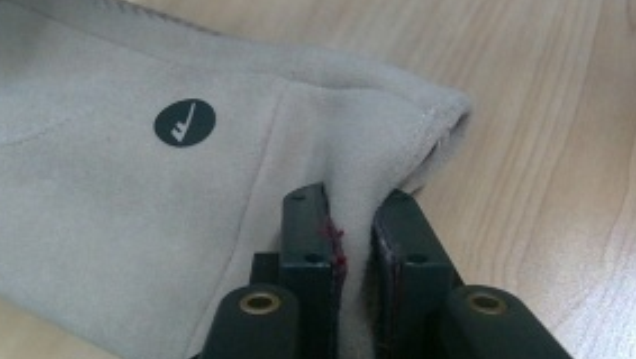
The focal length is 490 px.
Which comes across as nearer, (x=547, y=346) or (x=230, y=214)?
(x=547, y=346)

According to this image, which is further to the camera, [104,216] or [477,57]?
[477,57]

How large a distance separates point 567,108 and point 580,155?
0.064ft

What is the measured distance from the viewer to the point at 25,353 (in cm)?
17.9

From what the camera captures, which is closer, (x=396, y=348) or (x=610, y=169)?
(x=396, y=348)

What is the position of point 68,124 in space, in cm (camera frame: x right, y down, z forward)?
(-7.5, -1.6, 14.4)

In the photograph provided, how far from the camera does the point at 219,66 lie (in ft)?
0.49

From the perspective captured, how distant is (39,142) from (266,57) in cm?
7.2

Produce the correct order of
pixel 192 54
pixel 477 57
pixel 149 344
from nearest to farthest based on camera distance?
pixel 149 344 < pixel 192 54 < pixel 477 57

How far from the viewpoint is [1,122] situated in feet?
0.48

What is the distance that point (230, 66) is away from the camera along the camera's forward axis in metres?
0.15

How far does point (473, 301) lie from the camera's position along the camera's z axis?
0.238ft

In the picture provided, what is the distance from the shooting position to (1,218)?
0.14m

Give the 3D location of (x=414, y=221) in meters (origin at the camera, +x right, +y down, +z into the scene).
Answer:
(0.018, 0.008, 0.092)

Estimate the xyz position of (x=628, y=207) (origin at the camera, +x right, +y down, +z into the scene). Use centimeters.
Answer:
(9.9, 0.9, 15.9)

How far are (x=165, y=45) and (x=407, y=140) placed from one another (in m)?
0.09

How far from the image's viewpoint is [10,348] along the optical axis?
182mm

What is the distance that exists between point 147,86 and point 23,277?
0.07 metres

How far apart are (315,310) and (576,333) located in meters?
0.11

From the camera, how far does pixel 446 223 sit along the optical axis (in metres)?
0.17

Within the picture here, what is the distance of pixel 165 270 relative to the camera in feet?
0.40

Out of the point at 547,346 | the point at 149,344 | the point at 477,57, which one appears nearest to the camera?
the point at 547,346
